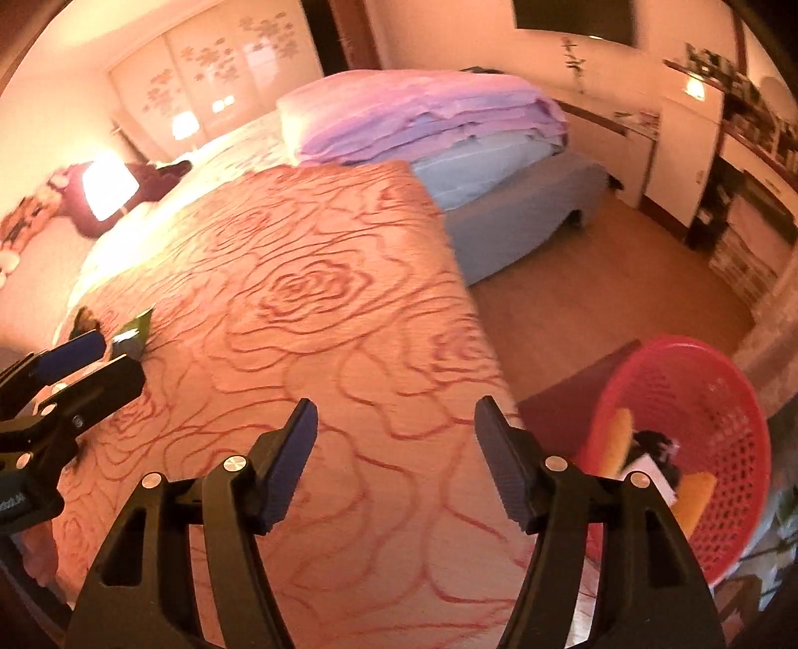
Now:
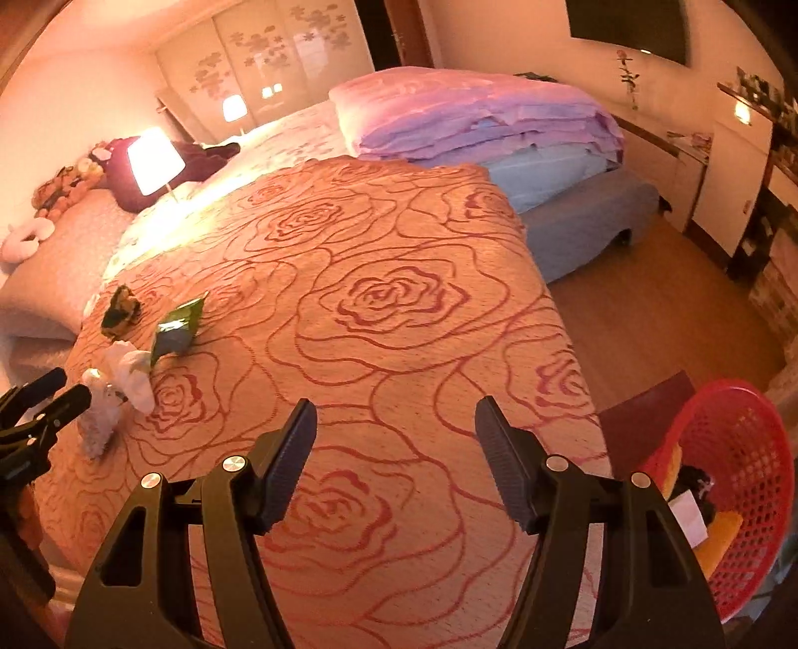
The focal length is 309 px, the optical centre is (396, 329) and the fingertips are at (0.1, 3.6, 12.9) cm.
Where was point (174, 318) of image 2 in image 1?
[128, 329]
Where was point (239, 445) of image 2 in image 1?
[181, 433]
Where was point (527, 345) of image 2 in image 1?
[425, 317]
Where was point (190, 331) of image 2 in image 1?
[141, 339]
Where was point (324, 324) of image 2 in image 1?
[248, 319]
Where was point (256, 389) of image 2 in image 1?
[194, 383]
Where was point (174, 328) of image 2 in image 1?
[128, 338]
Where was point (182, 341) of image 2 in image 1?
[135, 349]
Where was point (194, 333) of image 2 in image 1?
[145, 341]
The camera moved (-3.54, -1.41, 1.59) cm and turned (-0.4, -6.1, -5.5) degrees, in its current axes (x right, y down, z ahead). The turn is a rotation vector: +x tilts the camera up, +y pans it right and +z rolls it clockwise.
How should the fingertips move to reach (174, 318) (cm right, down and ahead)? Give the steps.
In image 1: (128, 329)
Lens distortion: too large to triangulate
Depth ≈ 20.6 cm
Right of the camera ≈ -18.3 cm
Down from the camera ≈ -0.9 cm
From the fingertips = (right, down, depth) − fingertips = (-18.3, -0.9, 20.6) − (0.1, 3.6, 12.9) = (-18.4, -4.5, 7.7) cm
Would the fingertips close on that exact spot? no
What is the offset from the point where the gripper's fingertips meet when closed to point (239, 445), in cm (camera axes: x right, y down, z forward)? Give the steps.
In image 1: (181, 433)
Lens distortion: large, but it mostly cancels out here
With the camera's turn undone = (181, 433) rotated by (0.4, 6.1, 5.5) degrees = (219, 406)
Parallax in y = 406 − 445 = -39 px
Pixels from centre = 406 − 329 = 77 px
Depth = (focal length × move down − pixels from centre × move ahead) / parallax = (309 × (-1.41) − 77 × 1.59) / (-39) = (-435.69 − 122.43) / (-39) = -558.12 / (-39) = 14.3 cm
Right of the camera ≈ -8.5 cm
Down from the camera ≈ 6.3 cm
From the fingertips = (right, down, depth) − fingertips = (-8.5, 6.3, 14.3) − (0.1, 3.6, 12.9) = (-8.6, 2.7, 1.4) cm
Would the fingertips close on that exact spot? no
